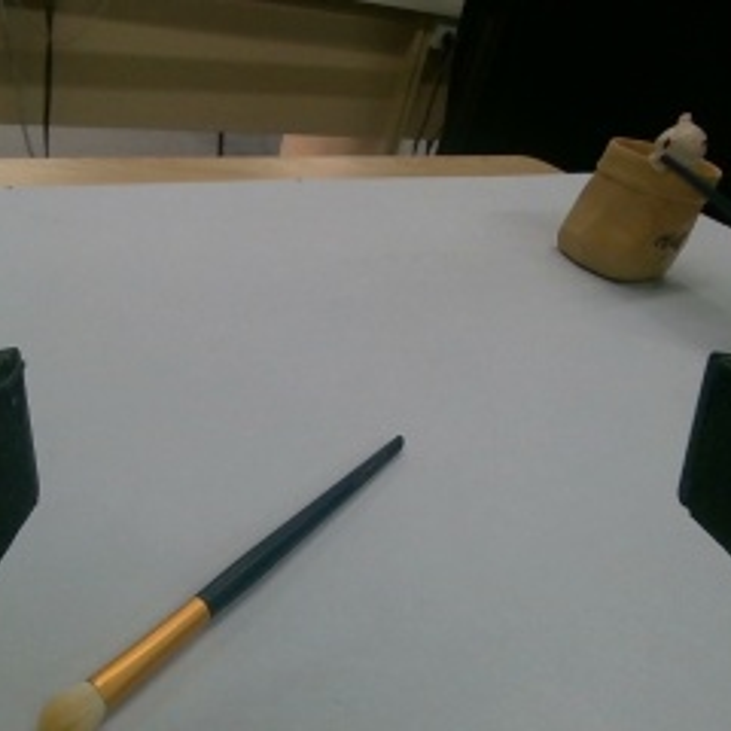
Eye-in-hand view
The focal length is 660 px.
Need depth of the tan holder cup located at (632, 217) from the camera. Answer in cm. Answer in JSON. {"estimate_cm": 41.9}
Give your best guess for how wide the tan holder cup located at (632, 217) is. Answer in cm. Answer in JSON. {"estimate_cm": 7.3}
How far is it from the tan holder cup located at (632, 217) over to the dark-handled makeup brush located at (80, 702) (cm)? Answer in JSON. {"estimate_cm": 41.6}
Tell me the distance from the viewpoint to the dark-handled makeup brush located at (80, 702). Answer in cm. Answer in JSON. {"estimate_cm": 14.7}
